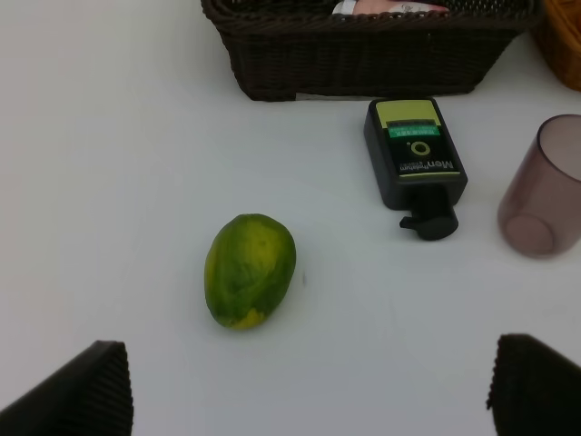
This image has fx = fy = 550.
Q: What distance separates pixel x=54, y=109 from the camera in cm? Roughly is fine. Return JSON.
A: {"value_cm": 50}
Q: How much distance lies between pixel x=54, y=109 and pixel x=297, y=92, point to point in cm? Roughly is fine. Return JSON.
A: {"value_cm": 22}
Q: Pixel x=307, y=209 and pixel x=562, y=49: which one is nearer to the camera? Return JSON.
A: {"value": "pixel x=307, y=209"}
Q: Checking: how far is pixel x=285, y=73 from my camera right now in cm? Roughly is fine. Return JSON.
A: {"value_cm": 50}
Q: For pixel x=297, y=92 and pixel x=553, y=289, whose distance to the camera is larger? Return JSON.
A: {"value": "pixel x=297, y=92"}
